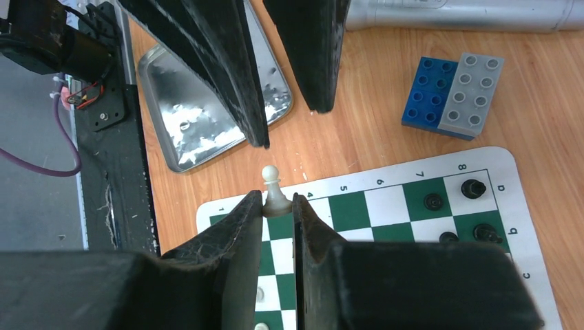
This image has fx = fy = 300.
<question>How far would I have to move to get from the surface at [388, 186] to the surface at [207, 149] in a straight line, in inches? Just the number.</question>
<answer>8.6</answer>
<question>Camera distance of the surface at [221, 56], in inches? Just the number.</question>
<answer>3.4</answer>
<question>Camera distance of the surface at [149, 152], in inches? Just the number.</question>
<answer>15.9</answer>
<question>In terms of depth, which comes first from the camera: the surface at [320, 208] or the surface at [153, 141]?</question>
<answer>surface at [320, 208]</answer>
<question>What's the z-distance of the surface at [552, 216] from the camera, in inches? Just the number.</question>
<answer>9.7</answer>
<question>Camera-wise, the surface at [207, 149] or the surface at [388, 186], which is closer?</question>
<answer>surface at [388, 186]</answer>
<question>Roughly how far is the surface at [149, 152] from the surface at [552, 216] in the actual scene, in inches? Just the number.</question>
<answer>17.6</answer>
